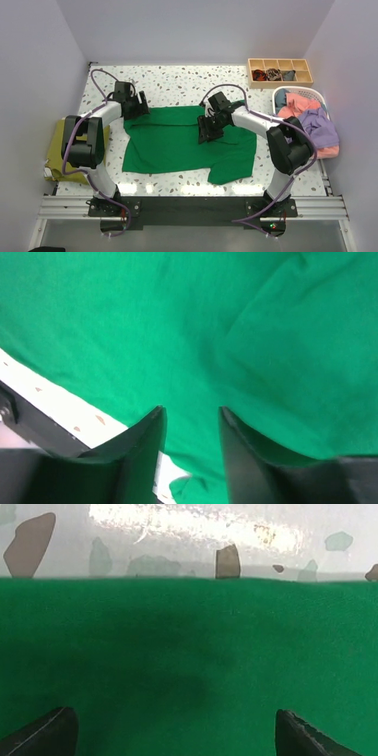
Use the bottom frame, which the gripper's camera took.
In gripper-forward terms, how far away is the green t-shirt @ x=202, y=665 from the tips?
3.0 cm
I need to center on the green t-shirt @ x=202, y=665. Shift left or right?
right
